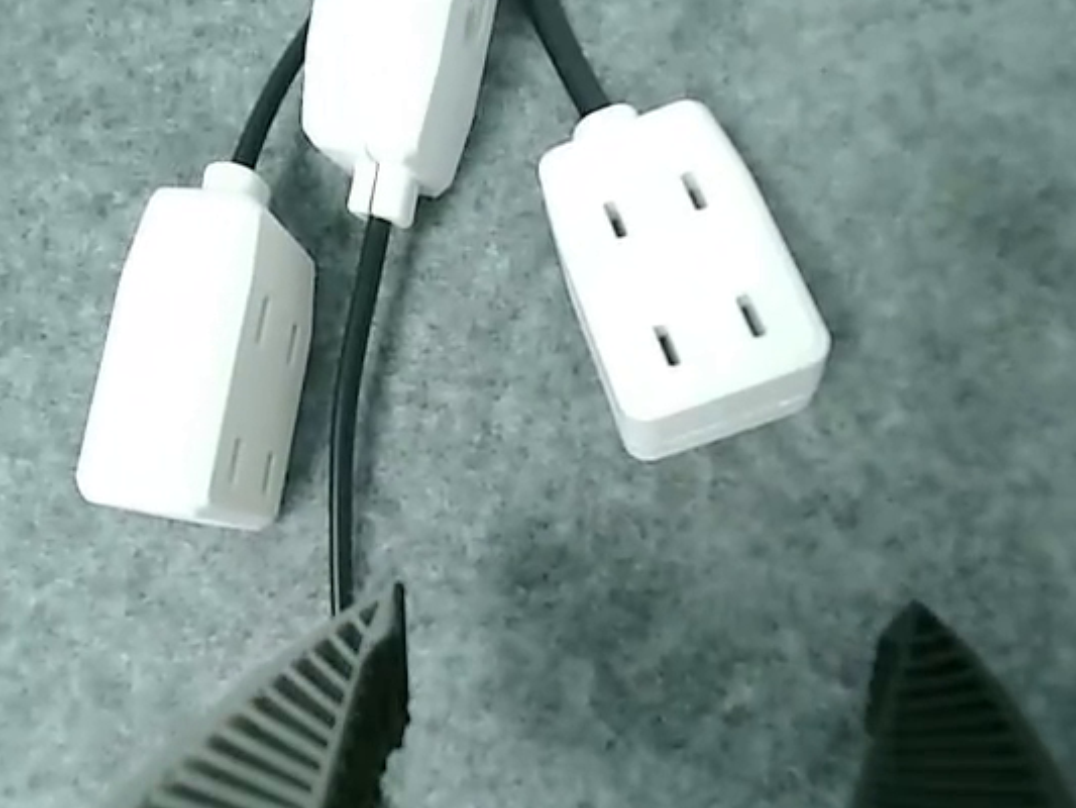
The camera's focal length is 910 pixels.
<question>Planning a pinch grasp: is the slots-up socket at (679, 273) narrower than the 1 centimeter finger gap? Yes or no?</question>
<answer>No.</answer>
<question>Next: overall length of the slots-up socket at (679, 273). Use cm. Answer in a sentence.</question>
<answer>The span of the slots-up socket at (679, 273) along its longest direction is 5.6 centimeters.</answer>
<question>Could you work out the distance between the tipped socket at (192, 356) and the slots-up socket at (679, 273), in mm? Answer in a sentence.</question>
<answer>In the real scene, the tipped socket at (192, 356) and the slots-up socket at (679, 273) are separated by 71 millimeters, point to point.</answer>
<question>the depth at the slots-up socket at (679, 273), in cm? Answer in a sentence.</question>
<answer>Seen from the camera, the slots-up socket at (679, 273) lies at a depth of 12.8 centimeters.</answer>
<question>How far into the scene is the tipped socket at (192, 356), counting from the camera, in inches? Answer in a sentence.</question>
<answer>From the viewpoint of this photo, the tipped socket at (192, 356) is 5.2 inches away.</answer>
